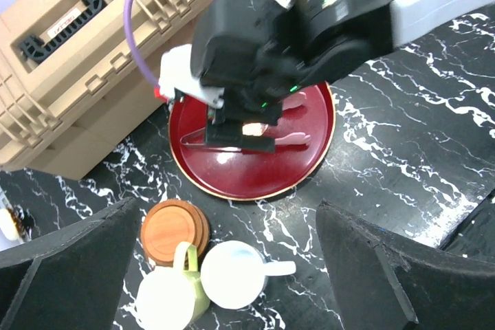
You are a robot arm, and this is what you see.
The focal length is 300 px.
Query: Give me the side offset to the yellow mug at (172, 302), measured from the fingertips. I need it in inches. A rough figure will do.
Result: 3 inches left.
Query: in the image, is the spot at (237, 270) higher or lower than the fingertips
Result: The spot at (237, 270) is lower in the image.
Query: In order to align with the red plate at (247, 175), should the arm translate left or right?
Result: Right.
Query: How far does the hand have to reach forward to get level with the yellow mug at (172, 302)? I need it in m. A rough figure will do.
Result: About 0.03 meters along the axis.
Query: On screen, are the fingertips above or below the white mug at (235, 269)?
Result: The fingertips appear above the white mug at (235, 269) in the image.
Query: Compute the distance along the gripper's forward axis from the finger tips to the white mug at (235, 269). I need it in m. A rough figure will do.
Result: Close to 0.07 meters.
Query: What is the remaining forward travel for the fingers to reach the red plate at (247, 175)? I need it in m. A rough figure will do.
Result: Around 0.24 meters to go.
